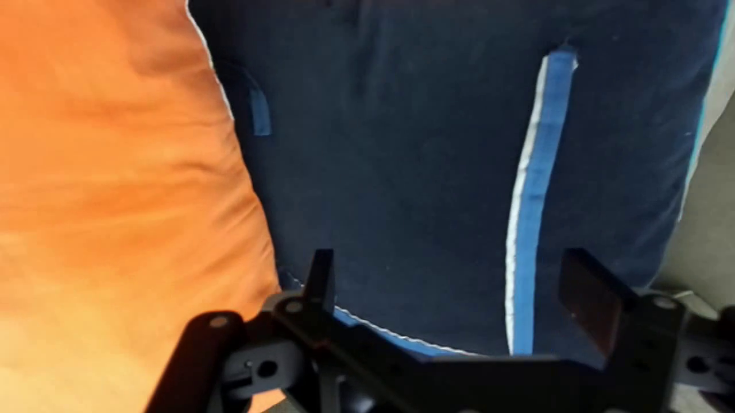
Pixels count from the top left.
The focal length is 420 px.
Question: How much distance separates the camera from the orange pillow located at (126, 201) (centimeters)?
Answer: ~24.0 centimeters.

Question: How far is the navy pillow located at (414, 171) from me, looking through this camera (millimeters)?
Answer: ~292 millimeters.

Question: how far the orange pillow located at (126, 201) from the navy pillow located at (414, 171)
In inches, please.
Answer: ~7.0 inches.

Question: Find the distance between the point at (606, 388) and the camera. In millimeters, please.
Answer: ~76 millimeters.

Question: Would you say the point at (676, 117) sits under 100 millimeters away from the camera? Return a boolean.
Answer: False

